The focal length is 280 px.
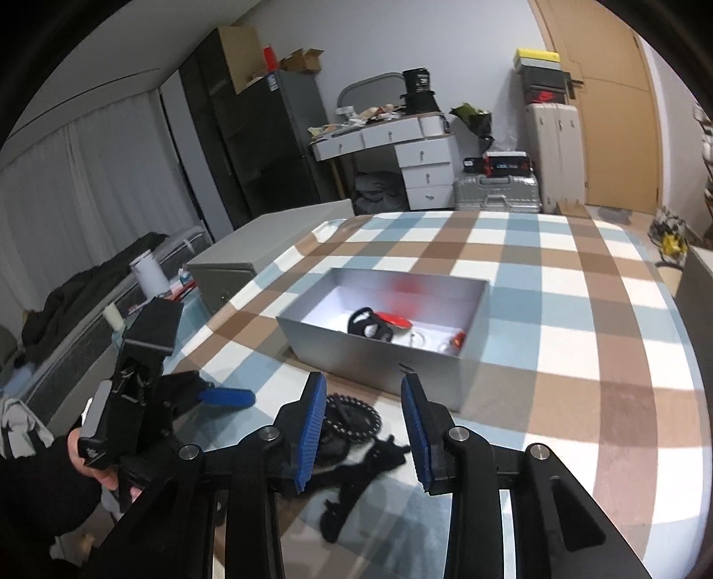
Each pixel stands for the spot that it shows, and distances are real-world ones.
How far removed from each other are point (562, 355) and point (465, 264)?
0.205m

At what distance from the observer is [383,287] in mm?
293

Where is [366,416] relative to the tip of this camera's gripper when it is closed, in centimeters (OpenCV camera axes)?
(0.0, 4.5, 6.9)

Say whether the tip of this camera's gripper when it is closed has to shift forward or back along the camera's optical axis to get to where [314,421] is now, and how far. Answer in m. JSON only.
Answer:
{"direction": "back", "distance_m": 0.037}

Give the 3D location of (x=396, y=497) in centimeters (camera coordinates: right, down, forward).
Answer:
(2.2, 12.9, 15.5)

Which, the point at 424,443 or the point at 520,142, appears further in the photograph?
the point at 520,142

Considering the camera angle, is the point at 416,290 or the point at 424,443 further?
the point at 416,290

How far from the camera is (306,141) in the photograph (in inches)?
69.84

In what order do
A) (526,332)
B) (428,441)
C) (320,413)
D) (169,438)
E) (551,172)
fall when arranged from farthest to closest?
(551,172) → (526,332) → (169,438) → (320,413) → (428,441)

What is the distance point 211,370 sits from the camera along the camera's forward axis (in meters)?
0.325

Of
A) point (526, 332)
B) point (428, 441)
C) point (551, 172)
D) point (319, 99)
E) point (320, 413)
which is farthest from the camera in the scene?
point (319, 99)

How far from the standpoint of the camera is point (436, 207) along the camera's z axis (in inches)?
65.82

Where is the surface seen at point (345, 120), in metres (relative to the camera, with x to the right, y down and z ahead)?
(-0.141, -1.395, 1.689)

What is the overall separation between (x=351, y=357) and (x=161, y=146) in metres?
3.816

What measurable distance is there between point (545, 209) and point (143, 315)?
5.706 feet

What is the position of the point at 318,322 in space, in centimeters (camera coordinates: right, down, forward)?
(-5.3, 1.5, 31.3)

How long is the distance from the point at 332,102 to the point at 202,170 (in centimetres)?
158.8

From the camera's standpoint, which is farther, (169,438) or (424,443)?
(169,438)

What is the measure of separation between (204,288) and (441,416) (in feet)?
2.719

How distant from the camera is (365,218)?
25.84 inches

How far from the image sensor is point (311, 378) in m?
0.113

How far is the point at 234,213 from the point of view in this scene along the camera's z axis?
2589 mm

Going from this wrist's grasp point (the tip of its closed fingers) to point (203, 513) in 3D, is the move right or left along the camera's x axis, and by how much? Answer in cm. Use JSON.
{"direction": "left", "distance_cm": 4.4}

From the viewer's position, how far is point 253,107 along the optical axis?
1.619 m

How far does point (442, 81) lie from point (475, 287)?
205.0 cm

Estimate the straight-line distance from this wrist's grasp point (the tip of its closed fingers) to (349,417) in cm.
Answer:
7.2

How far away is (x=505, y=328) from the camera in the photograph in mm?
255
